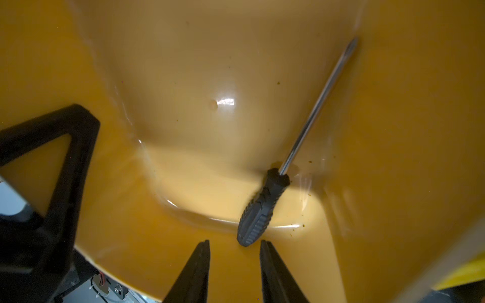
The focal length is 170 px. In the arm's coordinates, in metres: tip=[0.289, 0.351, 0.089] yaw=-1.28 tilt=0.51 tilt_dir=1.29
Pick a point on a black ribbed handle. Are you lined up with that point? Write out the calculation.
Black ribbed handle: at (256, 216)
Going straight down, the gripper lands at: (259, 213)
Gap right in the picture: about -0.002 m
Gap up in the picture: about -0.004 m
Picture right, in the arm's axes = (cos(yaw), sin(yaw)) = (cos(-1.28), sin(-1.28)) = (0.287, -0.958)
Picture up, in the arm's axes = (-sin(yaw), cos(yaw)) = (0.958, 0.287)
Move = gap right * picture right + gap up * picture up = -0.002 * (0.287, -0.958) + (-0.004) * (0.958, 0.287) = (-0.004, 0.001) m
New position = tip + move = (0.289, 0.351) + (-0.004, 0.001) = (0.285, 0.352) m
Length of the move = sqrt((-0.004)^2 + 0.001^2) = 0.004 m
Lined up (within 0.02 m)? 0.004 < 0.02, so yes
